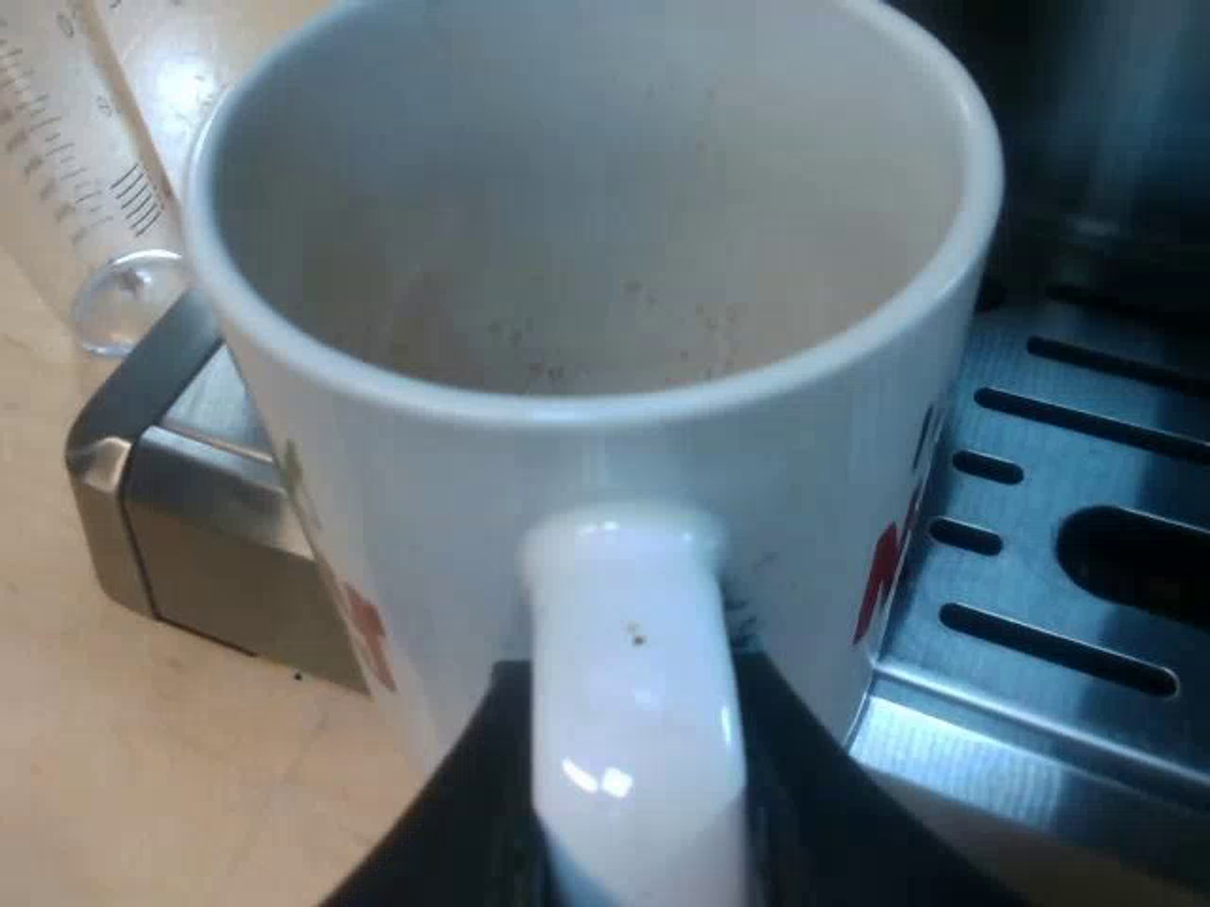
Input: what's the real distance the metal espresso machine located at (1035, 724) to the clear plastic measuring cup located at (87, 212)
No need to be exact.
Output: 24 centimetres
